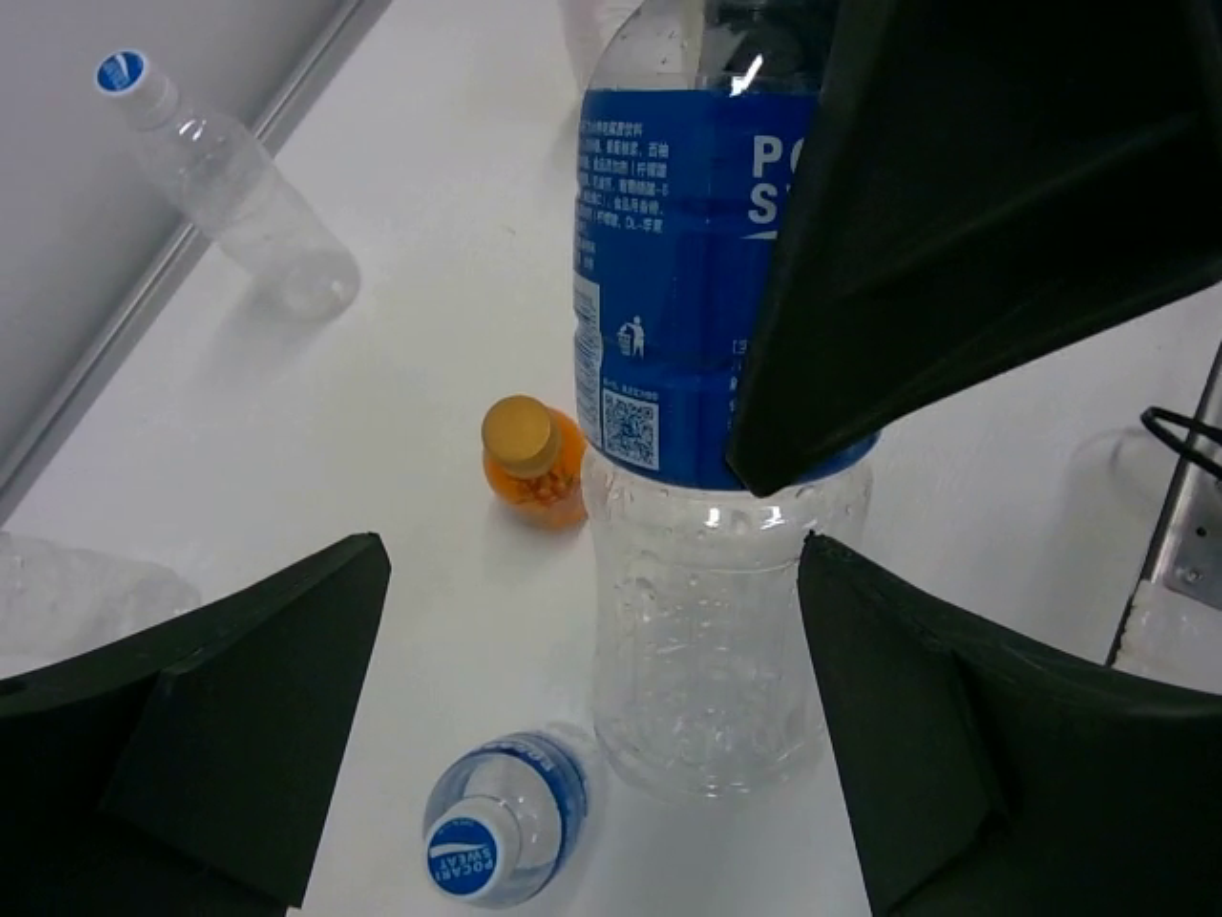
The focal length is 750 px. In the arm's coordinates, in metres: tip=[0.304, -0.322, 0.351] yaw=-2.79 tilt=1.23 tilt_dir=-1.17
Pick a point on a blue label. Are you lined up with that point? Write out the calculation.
Blue label: pixel (684, 172)
Where the gripper would land if lowered vertically: (670, 680)
Gap right in the picture ≈ 0.024 m
Gap up in the picture ≈ 0.047 m
Picture right, in the arm's axes = (cos(yaw), sin(yaw)) = (cos(-2.79), sin(-2.79)) = (-0.939, -0.344)
Picture up, in the arm's axes = (-sin(yaw), cos(yaw)) = (0.344, -0.939)
Move = gap right · picture right + gap up · picture up = 0.024 · (-0.939, -0.344) + 0.047 · (0.344, -0.939) = (-0.006, -0.052) m
Target = tip + move = (0.304, -0.322) + (-0.006, -0.052) = (0.298, -0.374) m
Distance to move = √((-0.006)² + (-0.052)²) = 0.052 m
Lined up (within 0.02 m)? 0.052 ≥ 0.02, so no
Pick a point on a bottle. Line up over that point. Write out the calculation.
Bottle: pixel (197, 151)
Where the gripper would land if lowered vertically: (670, 680)
Gap right in the picture ≈ -0.247 m
Gap up in the picture ≈ 0.274 m
Picture right, in the arm's axes = (cos(yaw), sin(yaw)) = (cos(-2.79), sin(-2.79)) = (-0.939, -0.344)
Picture up, in the arm's axes = (-sin(yaw), cos(yaw)) = (0.344, -0.939)
Move = gap right · picture right + gap up · picture up = -0.247 · (-0.939, -0.344) + 0.274 · (0.344, -0.939) = (0.326, -0.172) m
Target = tip + move = (0.304, -0.322) + (0.326, -0.172) = (0.630, -0.494) m
Distance to move = √(0.326² + (-0.172)²) = 0.369 m
Lined up already (within 0.02 m)? 0.369 ≥ 0.02, so no
